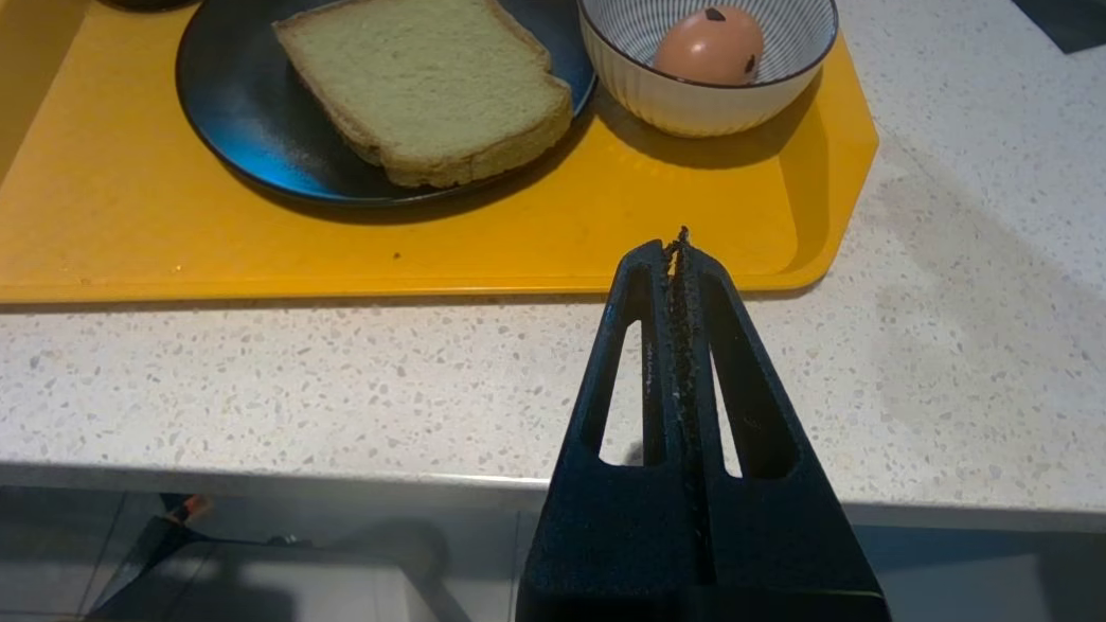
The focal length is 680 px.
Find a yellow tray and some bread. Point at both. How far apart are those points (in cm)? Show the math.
Yellow tray: at (88, 210), depth ≈ 30.0 cm
Bread: at (417, 61), depth ≈ 30.0 cm
Difference across the image ≈ 16.1 cm
Depth difference = 30.0 - 30.0 = 0.0 cm
Total distance = √(difference across the image² + depth difference²) = √(16.1² + 0.0²) = 16.1 cm
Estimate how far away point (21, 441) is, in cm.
25.4
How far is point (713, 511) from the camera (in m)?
0.079
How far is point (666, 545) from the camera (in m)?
0.077
